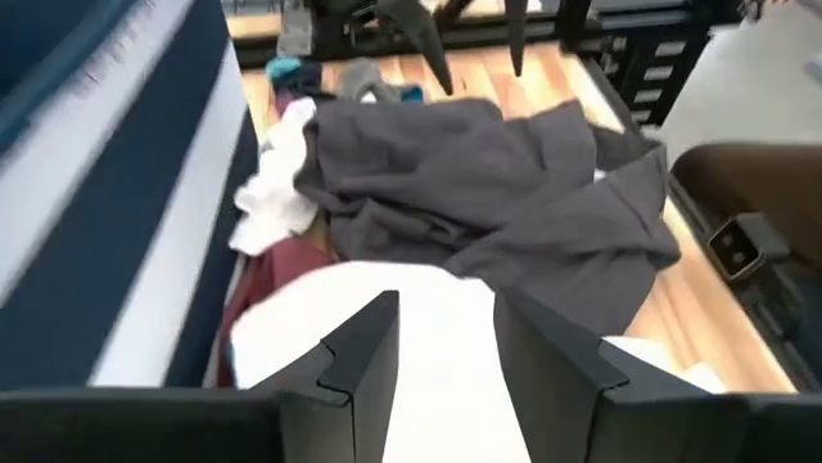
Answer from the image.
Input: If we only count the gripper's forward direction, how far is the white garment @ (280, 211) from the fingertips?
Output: 0.284 metres
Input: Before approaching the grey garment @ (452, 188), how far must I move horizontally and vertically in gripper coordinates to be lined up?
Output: right: 0.022 metres / down: 0.030 metres
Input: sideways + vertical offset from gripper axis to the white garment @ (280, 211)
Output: left: 0.139 metres / down: 0.058 metres
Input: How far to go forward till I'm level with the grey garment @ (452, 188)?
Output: 0.260 metres
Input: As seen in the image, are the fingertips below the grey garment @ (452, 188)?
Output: yes
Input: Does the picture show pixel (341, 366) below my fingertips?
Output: yes
